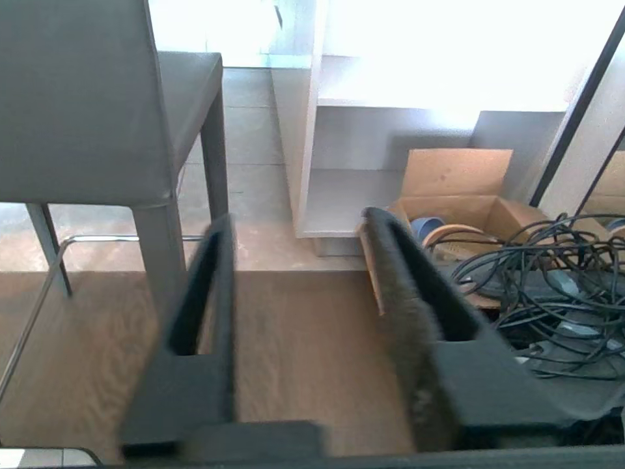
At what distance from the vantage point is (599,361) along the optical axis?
0.541 metres

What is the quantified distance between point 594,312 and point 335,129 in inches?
32.84

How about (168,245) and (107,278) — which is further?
(107,278)

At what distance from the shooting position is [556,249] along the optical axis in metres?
0.694

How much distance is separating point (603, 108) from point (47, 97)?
96.3cm

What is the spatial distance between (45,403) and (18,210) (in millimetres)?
728

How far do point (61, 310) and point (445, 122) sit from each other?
1150 mm

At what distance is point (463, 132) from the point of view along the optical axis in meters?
1.288

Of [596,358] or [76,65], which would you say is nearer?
[76,65]

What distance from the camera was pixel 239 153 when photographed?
1.611m

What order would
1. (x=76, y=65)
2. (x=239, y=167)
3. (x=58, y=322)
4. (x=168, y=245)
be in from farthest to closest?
(x=239, y=167), (x=58, y=322), (x=168, y=245), (x=76, y=65)

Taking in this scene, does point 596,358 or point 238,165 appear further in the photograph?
point 238,165

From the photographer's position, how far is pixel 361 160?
130.8 cm

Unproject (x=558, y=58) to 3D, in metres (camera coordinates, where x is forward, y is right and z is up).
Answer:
(0.956, 0.532, 0.381)

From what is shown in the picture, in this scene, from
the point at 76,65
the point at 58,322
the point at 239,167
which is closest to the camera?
the point at 76,65

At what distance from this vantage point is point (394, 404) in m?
0.829

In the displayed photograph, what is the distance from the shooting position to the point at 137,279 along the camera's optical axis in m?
1.027

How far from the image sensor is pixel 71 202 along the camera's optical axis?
15.05 inches

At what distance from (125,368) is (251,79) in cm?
189.4

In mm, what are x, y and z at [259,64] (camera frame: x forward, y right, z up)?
(2469, -321, 1009)

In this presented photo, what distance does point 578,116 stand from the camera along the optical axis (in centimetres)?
92.9

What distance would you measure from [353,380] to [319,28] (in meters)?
0.679

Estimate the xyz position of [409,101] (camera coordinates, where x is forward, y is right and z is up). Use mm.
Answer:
(879, 197, 273)
